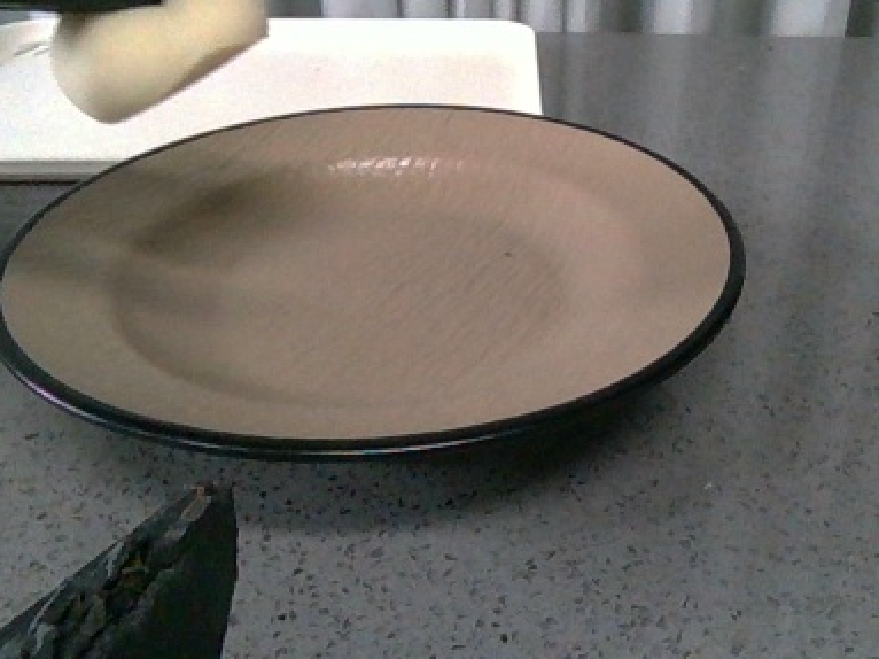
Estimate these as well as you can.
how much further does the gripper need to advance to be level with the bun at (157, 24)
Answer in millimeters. 181 mm
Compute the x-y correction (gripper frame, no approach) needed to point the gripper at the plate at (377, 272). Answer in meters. left 0.056 m / down 0.081 m
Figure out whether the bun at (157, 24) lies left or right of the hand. left
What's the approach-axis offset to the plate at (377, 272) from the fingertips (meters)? 0.208 m
